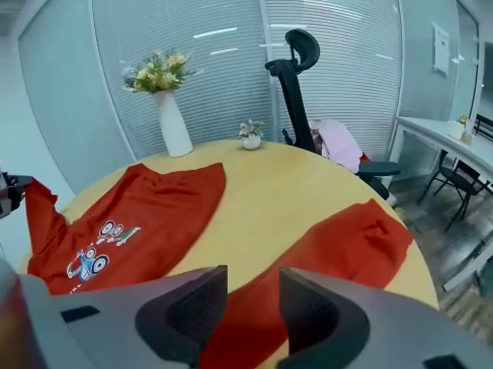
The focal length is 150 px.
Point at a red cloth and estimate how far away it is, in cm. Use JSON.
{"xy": [360, 245], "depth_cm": 15.8}
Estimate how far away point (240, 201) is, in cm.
26.8
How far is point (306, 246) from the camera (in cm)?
14.9
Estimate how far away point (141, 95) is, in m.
0.77
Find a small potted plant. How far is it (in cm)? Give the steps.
Pixel: (250, 133)
Opposite edges: (251, 119), (251, 149)
Span in pixels = 149 − 119 = 30 px
True span ≈ 9.5 cm
Distance from the camera = focal length × true span / span in pixels = 150 × 9.5 / 30 = 47.5 cm
